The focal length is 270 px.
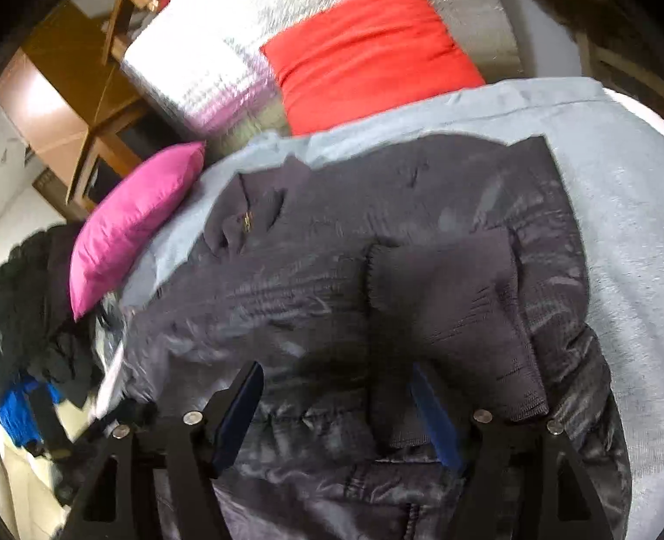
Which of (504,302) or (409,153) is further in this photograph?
(409,153)

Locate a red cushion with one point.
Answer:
(365, 51)

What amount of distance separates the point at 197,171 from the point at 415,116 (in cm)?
40.0

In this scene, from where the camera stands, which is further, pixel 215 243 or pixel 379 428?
pixel 215 243

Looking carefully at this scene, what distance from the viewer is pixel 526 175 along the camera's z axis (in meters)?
0.117

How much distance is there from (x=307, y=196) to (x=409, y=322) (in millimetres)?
170

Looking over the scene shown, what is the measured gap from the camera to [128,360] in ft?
0.856

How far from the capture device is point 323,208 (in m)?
0.221

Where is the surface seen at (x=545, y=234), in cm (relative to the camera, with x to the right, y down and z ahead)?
(10.2, -2.0, 9.8)

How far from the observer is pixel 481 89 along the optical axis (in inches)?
10.43

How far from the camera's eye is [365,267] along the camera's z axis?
14.9 cm

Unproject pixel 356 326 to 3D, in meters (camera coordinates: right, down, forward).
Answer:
(0.013, 0.029, 0.135)

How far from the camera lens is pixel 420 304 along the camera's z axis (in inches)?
4.86

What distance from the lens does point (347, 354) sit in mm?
127

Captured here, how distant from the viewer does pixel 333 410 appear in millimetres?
115

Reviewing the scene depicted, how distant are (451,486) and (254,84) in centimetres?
83.7

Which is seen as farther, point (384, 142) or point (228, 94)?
point (228, 94)

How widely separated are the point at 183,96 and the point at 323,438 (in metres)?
0.900
